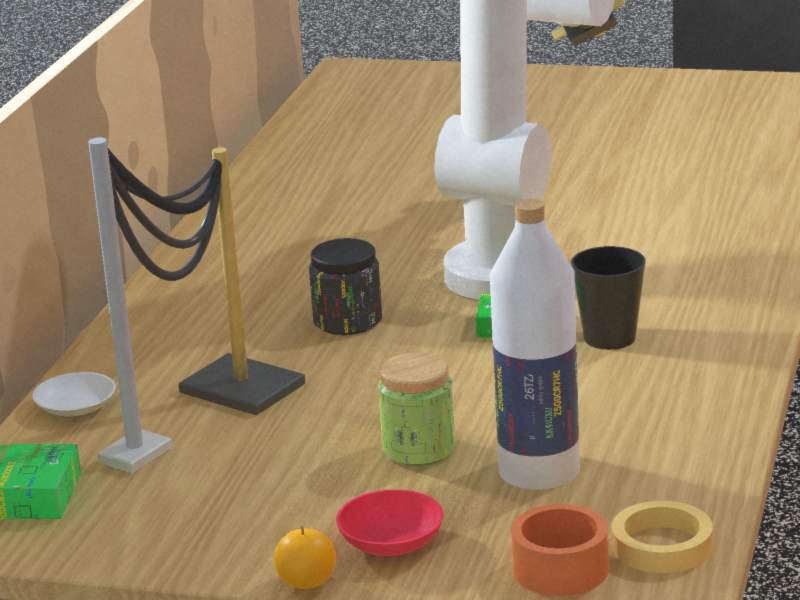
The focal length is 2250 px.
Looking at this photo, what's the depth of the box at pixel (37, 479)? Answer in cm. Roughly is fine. 241 cm
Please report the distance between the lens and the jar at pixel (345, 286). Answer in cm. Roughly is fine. 274 cm
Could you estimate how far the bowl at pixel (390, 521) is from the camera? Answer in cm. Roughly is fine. 235 cm
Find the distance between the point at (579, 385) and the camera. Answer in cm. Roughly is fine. 262 cm
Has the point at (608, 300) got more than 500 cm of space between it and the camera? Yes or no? No
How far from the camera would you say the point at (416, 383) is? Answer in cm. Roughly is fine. 242 cm
